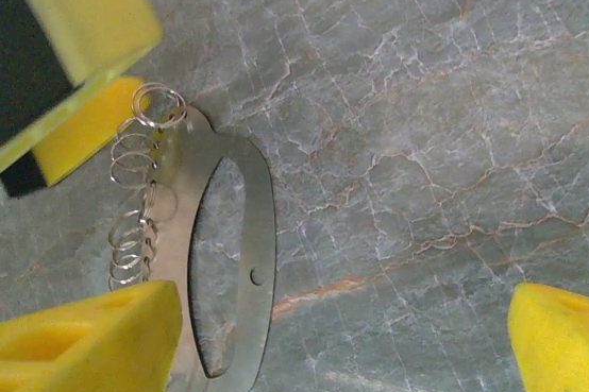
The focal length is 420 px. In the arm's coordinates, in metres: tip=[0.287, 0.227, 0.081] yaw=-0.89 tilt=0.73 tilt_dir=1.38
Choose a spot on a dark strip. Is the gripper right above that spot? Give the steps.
Dark strip: at (34, 80)
Spot straight below the gripper: (434, 255)
Offset right in the image ≈ -0.062 m
Offset up in the image ≈ 0.051 m
Image right, in the arm's axes = (cos(yaw), sin(yaw)) = (cos(-0.89), sin(-0.89)) = (0.629, -0.777)
Image up, in the arm's axes = (-sin(yaw), cos(yaw)) = (0.777, 0.629)
Move = offset right × image right + offset up × image up = -0.062 × (0.629, -0.777) + 0.051 × (0.777, 0.629) = (0.001, 0.080) m
New position = tip + move = (0.287, 0.227) + (0.001, 0.080) = (0.288, 0.307) m
Distance to move = √(0.001² + 0.080²) = 0.080 m
Lined up (within 0.02 m)? 0.080 ≥ 0.02, so no
